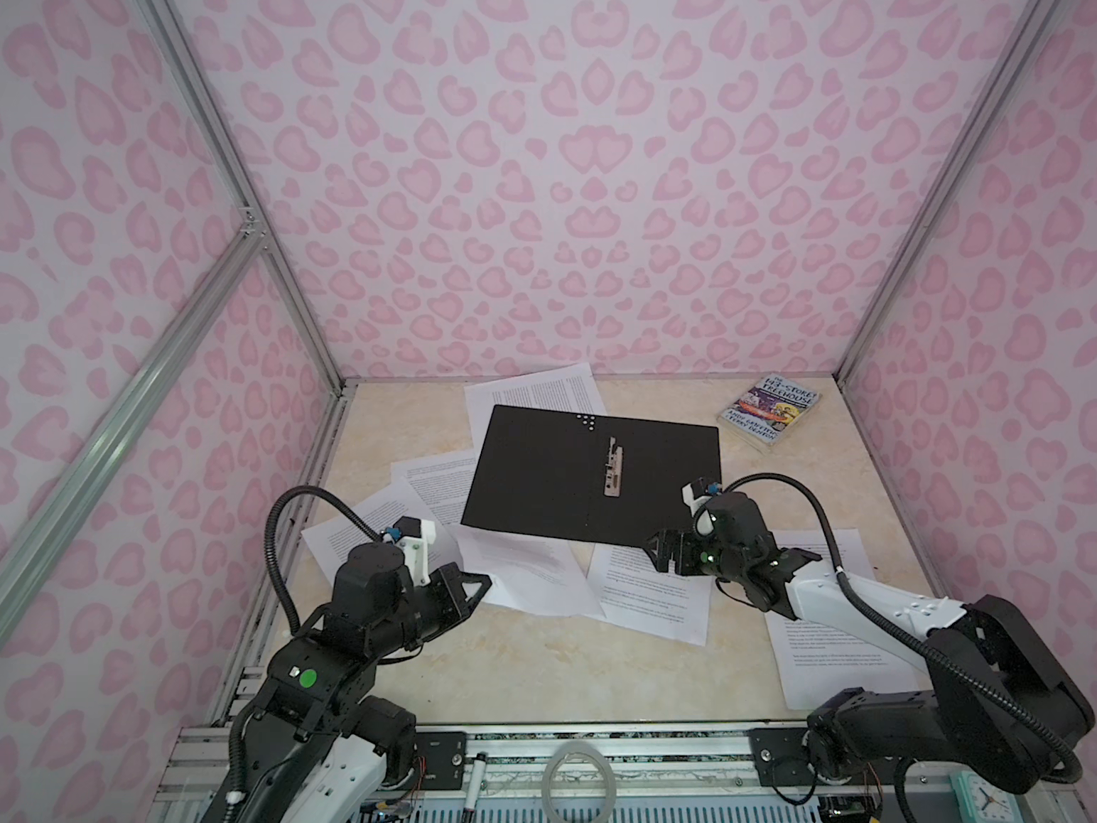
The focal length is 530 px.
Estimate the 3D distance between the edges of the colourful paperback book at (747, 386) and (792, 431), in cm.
14.7
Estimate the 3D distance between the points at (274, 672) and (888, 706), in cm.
62.5
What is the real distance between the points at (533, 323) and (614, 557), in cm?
52.4
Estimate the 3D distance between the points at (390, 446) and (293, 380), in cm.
24.3
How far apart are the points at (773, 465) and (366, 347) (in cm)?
91.8
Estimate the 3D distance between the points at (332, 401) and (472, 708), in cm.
78.5
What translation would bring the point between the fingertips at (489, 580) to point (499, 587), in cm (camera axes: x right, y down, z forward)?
1.4, 1.0, 0.2
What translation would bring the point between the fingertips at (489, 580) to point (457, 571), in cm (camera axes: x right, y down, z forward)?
-2.7, -3.3, -7.7
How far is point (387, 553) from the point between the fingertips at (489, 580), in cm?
19.6
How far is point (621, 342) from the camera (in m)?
1.20
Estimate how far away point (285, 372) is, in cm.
107.7
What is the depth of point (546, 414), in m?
1.18
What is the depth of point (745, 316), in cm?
115.2
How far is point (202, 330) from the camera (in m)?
0.78
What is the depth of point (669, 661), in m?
0.84
